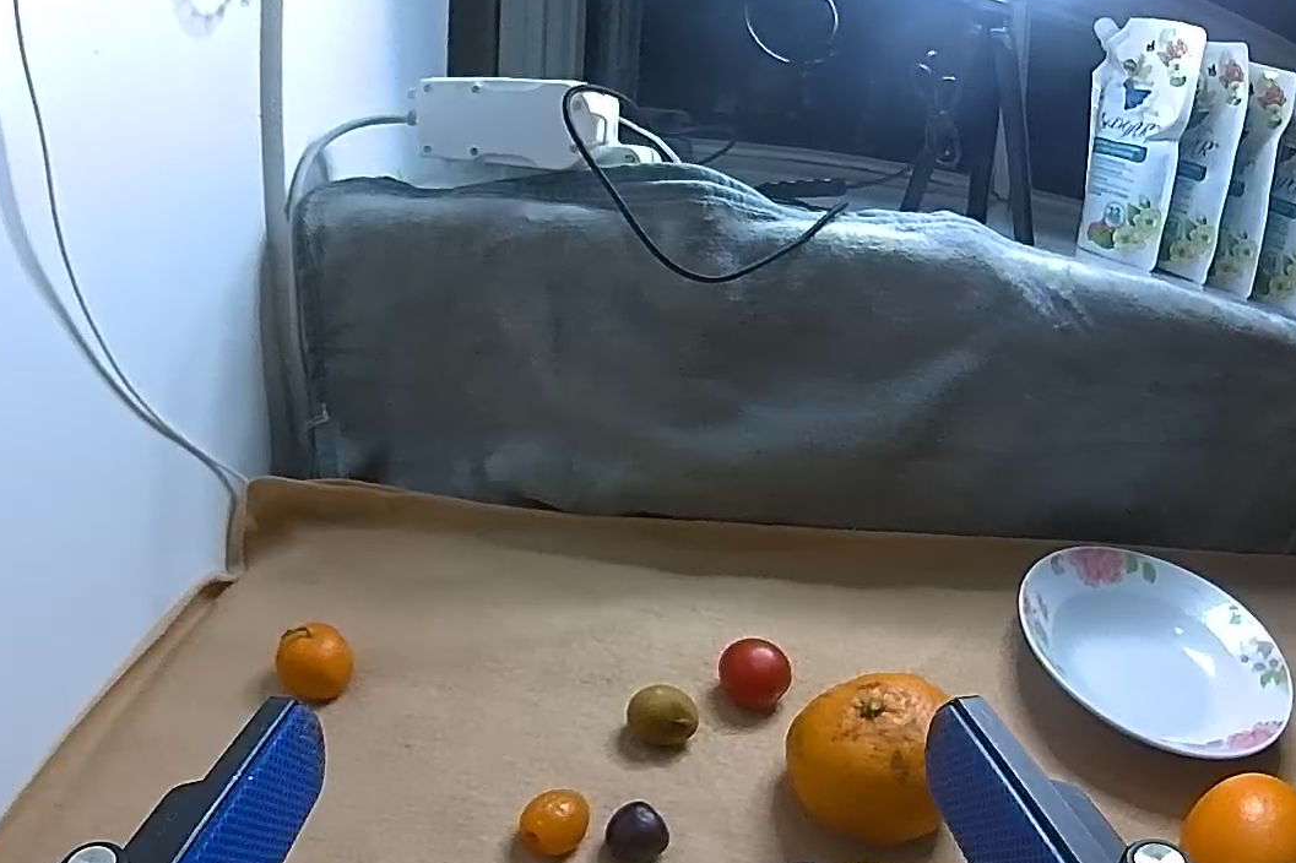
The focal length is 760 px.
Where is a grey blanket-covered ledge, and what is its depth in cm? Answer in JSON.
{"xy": [822, 363], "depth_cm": 39.0}
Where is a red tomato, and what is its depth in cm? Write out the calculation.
Position in the image: (750, 673)
Opposite edges: (720, 654), (785, 694)
Size in the image = √((785 - 720)² + (694 - 654)²) = 76 px
True size ≈ 3.5 cm
Distance = focal length × true size / size in the image = 760 × 3.5 / 76 = 35.0 cm
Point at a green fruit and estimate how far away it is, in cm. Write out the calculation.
Position in the image: (663, 715)
Opposite edges: (627, 706), (697, 729)
Size in the image = √((697 - 627)² + (729 - 706)²) = 74 px
True size ≈ 3.1 cm
Distance = focal length × true size / size in the image = 760 × 3.1 / 74 = 31.8 cm
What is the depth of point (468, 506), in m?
0.43
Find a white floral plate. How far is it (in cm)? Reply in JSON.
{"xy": [1156, 650], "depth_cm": 35.1}
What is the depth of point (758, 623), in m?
0.38
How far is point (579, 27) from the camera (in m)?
0.98
